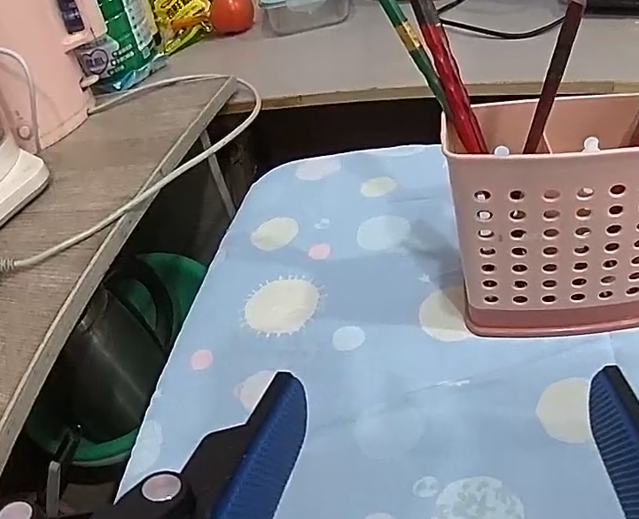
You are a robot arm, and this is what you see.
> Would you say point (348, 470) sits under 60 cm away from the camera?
yes
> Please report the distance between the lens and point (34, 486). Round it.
57 cm
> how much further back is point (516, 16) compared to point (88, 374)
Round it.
10 cm
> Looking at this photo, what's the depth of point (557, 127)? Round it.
31 cm
